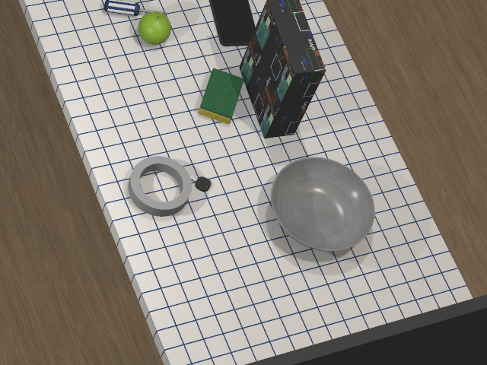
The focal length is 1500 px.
Which is closest to the camera between pixel (404,133) and pixel (235,21)? pixel (235,21)
Which is closest to the camera between the sponge seen at (221,96) and pixel (410,345)? pixel (410,345)
Which is closest to the camera between pixel (340,201) and pixel (12,230)? pixel (340,201)
Quick check: how far is the box seen at (281,68) from the screwdriver seen at (125,7) (feet)? Just the number. 1.2
Guess how far the box seen at (281,68) is from the lens. (in feet) Just the number. 8.4
